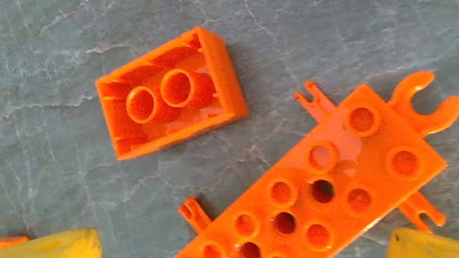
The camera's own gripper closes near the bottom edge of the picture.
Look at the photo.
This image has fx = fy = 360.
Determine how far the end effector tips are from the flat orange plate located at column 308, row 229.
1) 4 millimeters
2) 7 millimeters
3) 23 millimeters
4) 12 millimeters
3
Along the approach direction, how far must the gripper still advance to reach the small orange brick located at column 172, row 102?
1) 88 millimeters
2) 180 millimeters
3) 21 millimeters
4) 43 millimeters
4
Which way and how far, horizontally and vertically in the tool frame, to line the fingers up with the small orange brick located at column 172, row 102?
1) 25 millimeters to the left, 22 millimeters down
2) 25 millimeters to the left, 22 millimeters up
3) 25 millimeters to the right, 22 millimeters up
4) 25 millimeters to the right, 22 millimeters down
2
